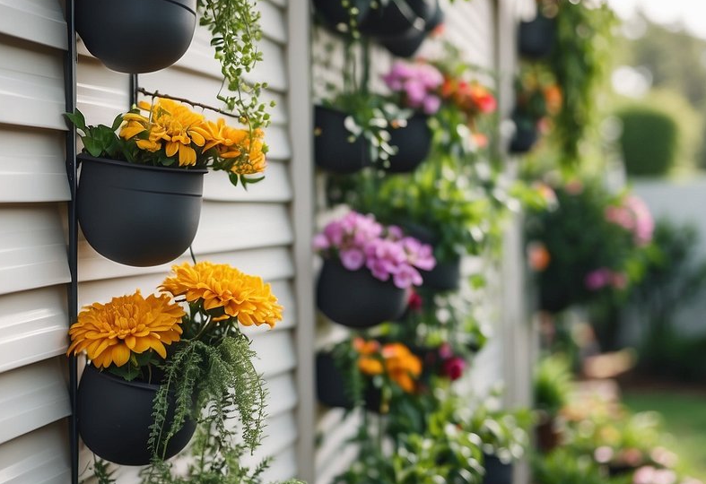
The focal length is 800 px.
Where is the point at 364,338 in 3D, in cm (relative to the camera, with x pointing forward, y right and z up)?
(226, 3, -27)

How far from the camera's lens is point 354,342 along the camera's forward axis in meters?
2.04

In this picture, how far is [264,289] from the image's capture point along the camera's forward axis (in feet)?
4.10

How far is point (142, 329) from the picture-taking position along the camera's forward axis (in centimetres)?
113

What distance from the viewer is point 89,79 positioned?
126 centimetres

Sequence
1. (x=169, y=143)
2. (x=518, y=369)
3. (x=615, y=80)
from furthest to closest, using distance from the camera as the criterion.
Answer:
(x=615, y=80) → (x=518, y=369) → (x=169, y=143)

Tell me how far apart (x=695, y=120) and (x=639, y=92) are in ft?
28.2

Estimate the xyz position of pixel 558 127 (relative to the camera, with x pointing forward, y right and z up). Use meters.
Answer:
(4.46, 1.16, 0.64)

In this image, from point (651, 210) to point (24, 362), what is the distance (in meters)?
8.63

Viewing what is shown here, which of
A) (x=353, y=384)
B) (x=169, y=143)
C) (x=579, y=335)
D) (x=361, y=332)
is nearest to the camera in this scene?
(x=169, y=143)

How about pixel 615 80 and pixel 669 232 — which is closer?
pixel 615 80

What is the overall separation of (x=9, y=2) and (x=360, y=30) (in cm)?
107

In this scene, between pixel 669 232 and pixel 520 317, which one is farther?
pixel 669 232

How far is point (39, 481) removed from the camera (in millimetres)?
1168

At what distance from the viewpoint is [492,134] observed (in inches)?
144

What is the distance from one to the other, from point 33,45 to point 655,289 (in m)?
8.03

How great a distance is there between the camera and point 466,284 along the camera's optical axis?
311cm

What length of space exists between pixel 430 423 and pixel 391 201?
653 millimetres

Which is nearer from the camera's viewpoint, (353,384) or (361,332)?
(353,384)

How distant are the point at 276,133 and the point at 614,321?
742 cm

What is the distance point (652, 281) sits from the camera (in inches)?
324

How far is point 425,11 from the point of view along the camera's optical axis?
2.08 metres

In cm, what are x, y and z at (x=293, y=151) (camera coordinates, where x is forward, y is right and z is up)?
(187, -14, 21)
